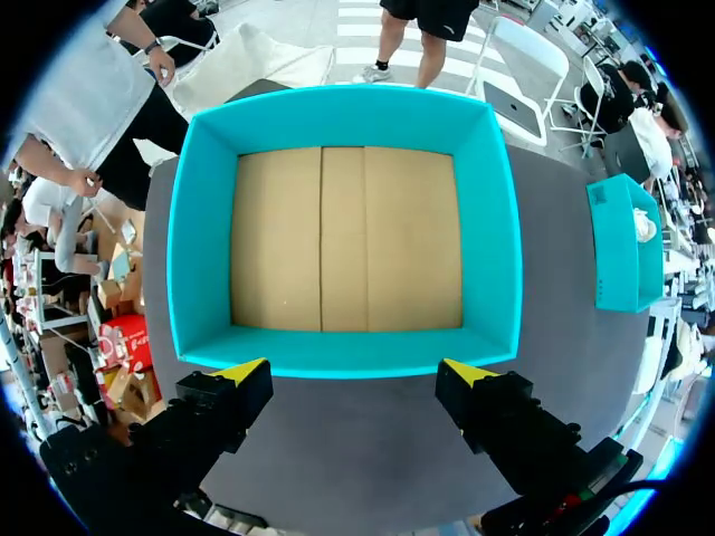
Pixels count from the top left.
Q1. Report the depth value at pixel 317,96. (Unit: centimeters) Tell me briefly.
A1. Approximately 21.0 centimeters.

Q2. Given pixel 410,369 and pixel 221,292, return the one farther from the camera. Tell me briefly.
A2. Pixel 221,292, I'd say.

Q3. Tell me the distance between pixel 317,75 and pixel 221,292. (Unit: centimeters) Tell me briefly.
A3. About 100.4 centimeters.

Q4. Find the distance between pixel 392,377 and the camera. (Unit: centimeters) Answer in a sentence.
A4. It's 33.9 centimeters away.

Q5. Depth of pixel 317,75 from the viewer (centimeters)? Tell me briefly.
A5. Depth: 75.7 centimeters.

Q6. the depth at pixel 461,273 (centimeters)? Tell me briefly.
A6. Close to 33.5 centimeters.

